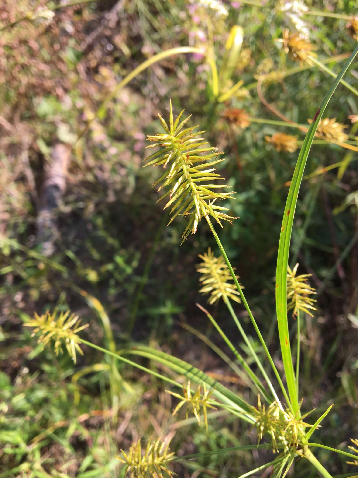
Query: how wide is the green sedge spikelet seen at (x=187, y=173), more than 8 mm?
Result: Yes.
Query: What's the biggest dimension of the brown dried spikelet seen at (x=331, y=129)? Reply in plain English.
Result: It measures roughly 20 mm.
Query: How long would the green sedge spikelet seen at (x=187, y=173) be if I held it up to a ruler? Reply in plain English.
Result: close to 36 mm
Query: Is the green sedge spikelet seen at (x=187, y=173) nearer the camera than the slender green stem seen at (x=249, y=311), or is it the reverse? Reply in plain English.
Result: The nearer one is the green sedge spikelet.
